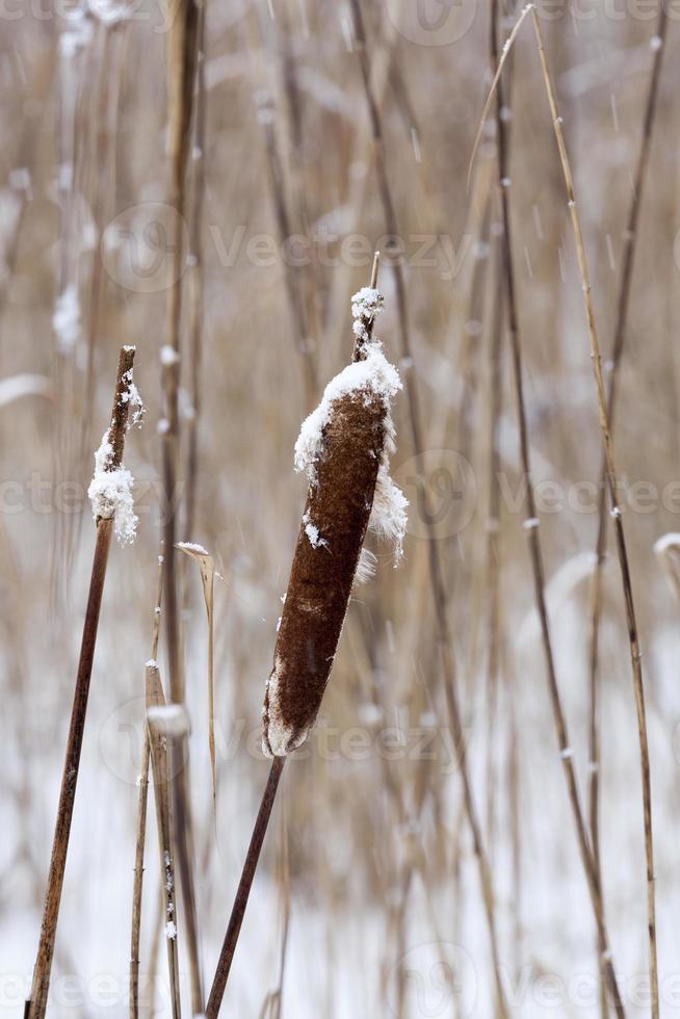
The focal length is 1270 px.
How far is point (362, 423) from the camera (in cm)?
39.6
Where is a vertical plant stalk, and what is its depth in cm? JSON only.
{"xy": [531, 532], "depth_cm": 68.2}
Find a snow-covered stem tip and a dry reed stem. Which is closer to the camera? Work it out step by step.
Snow-covered stem tip: pixel (110, 456), depth ≈ 42.7 cm
Dry reed stem: pixel (430, 546), depth ≈ 73.6 cm
Depths: 42.7 < 73.6
Closer: snow-covered stem tip
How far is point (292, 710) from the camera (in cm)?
41.0
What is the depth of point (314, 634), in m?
0.40
